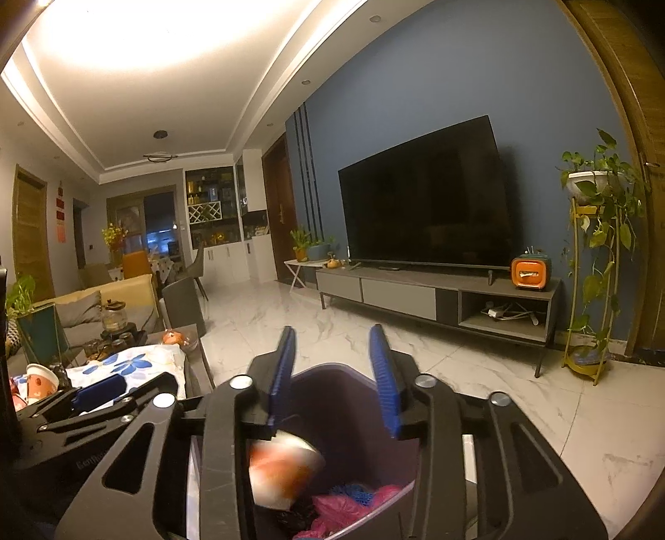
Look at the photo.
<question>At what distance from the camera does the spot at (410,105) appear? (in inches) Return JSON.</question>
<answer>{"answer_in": 58.5}</answer>
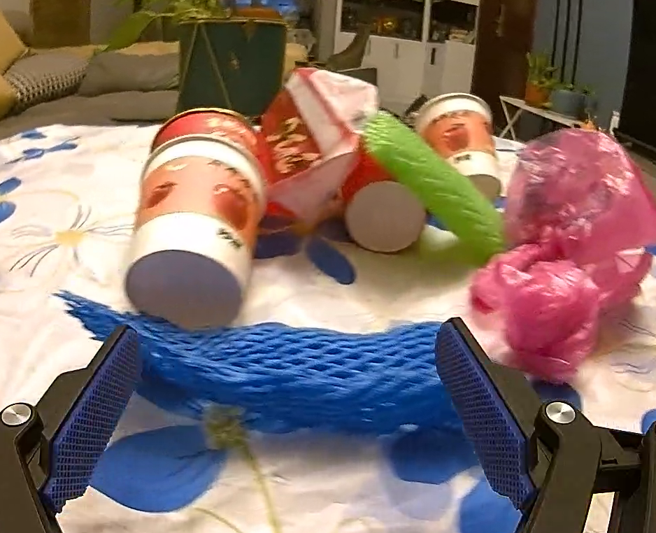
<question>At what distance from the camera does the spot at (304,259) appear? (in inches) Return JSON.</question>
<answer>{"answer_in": 9.8}</answer>
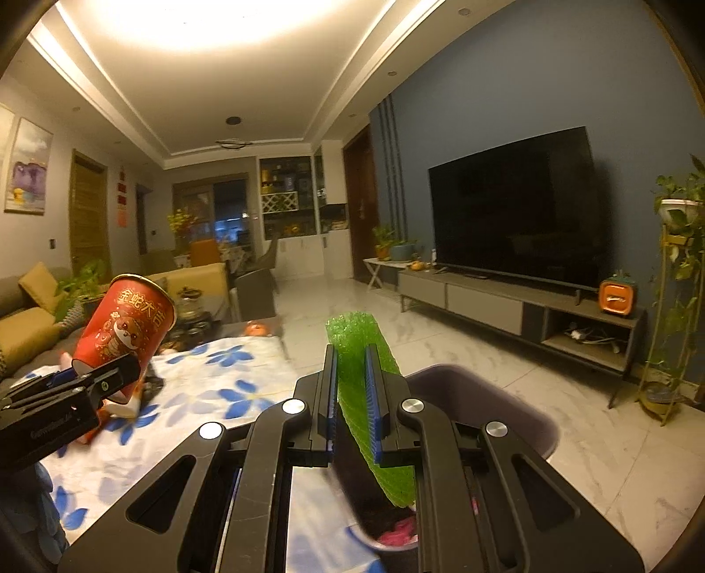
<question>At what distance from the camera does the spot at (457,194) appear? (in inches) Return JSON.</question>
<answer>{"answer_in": 70.7}</answer>
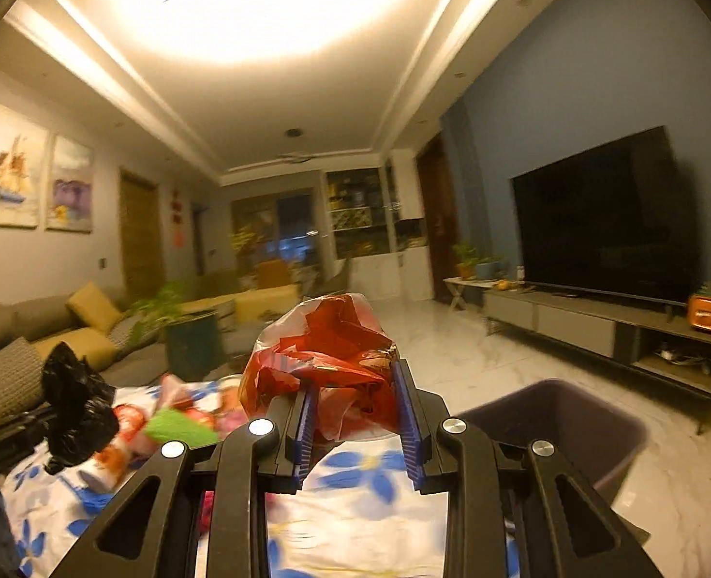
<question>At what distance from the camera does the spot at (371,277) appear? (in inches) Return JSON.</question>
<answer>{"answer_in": 195.2}</answer>
